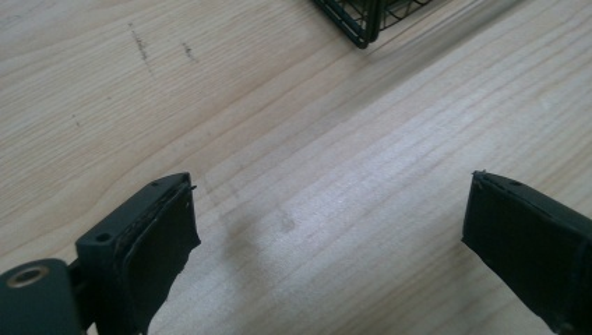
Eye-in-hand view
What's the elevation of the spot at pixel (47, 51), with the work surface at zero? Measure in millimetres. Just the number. 0
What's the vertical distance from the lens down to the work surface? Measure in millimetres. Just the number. 116
